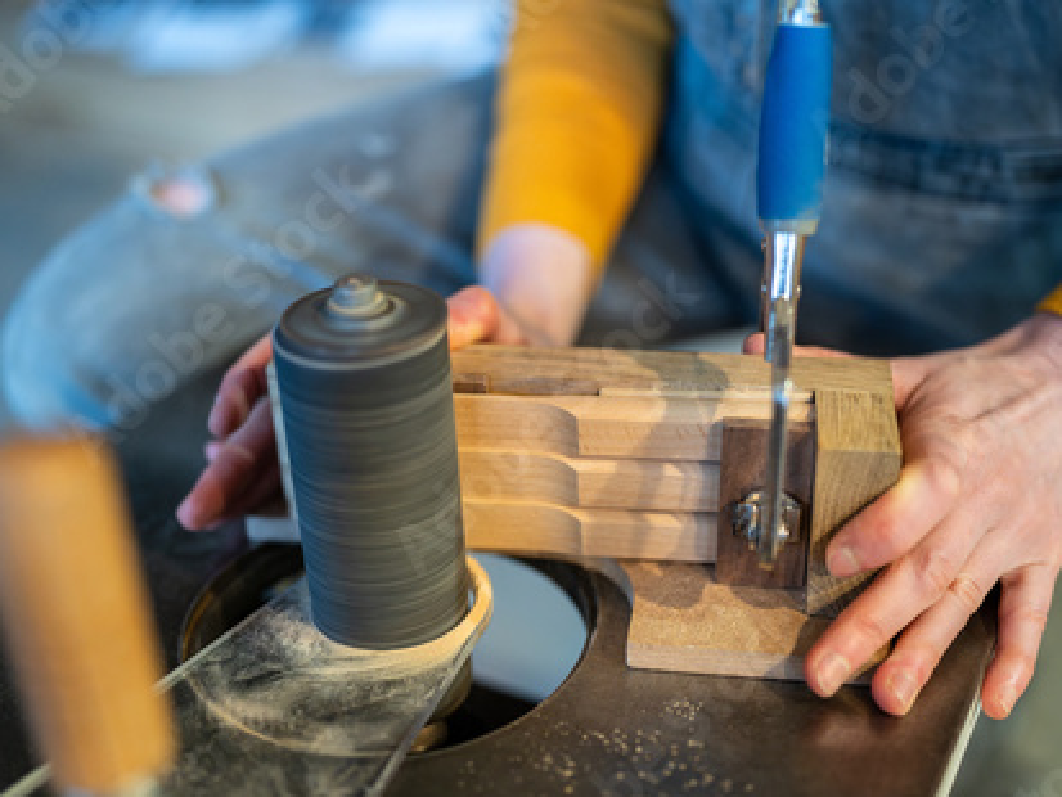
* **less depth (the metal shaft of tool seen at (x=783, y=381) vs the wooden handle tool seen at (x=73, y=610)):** wooden handle tool
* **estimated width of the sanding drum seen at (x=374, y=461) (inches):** 2.2
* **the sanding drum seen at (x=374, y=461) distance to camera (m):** 0.583
